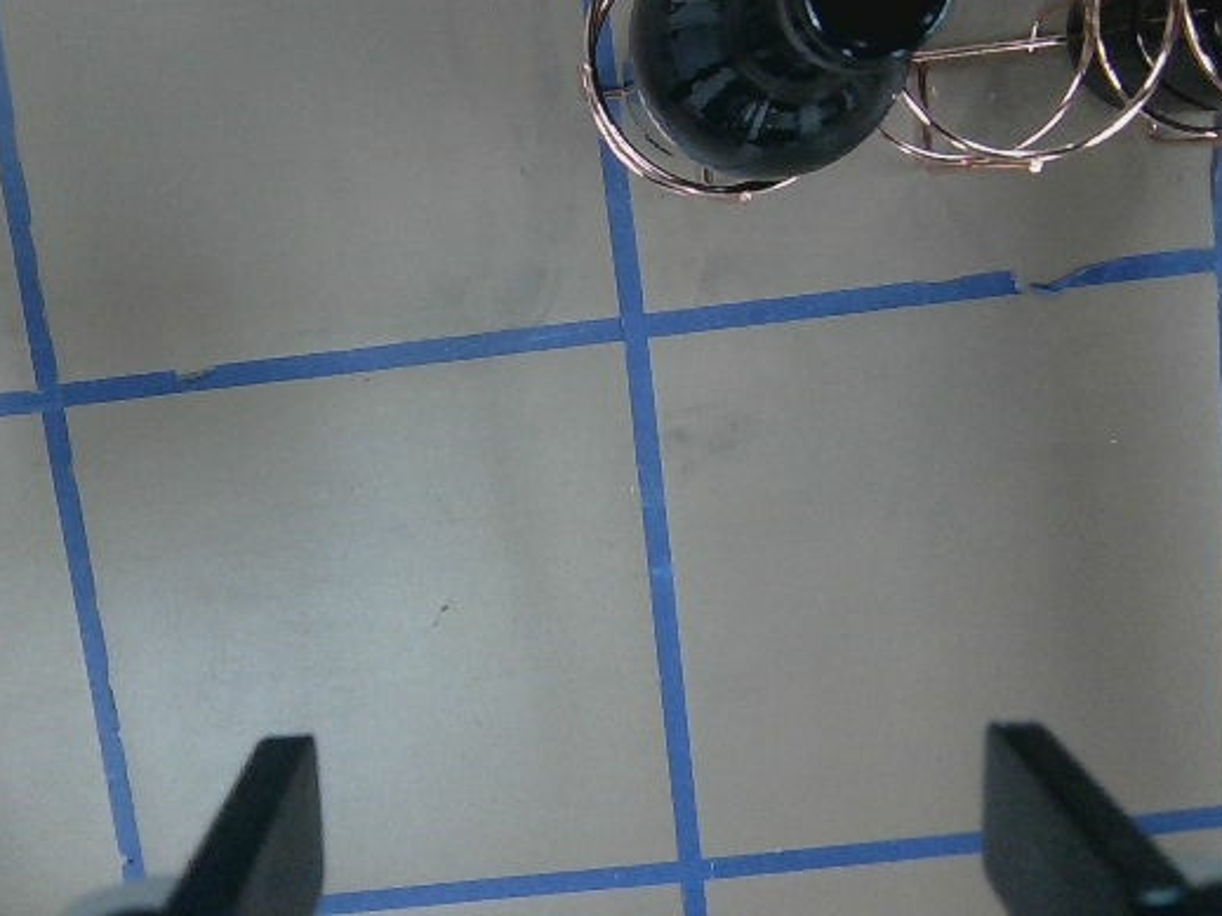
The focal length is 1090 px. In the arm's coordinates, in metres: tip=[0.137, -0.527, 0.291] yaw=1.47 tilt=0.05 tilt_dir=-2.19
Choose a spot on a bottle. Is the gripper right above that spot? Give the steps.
Bottle: pixel (785, 10)
Spot straight below the gripper: (623, 443)
Offset right in the image ≈ 0.027 m
Offset up in the image ≈ 0.114 m
Image right, in the arm's axes = (cos(yaw), sin(yaw)) = (cos(1.47), sin(1.47)) = (0.101, 0.995)
Image up, in the arm's axes = (-sin(yaw), cos(yaw)) = (-0.995, 0.101)
Move = offset right × image right + offset up × image up = 0.027 × (0.101, 0.995) + 0.114 × (-0.995, 0.101) = (-0.111, 0.038) m
Goal = tip + move = (0.137, -0.527) + (-0.111, 0.038) = (0.026, -0.489) m
Distance to move = √((-0.111)² + 0.038²) = 0.117 m
Lined up (within 0.02 m)? 0.117 ≥ 0.02, so no
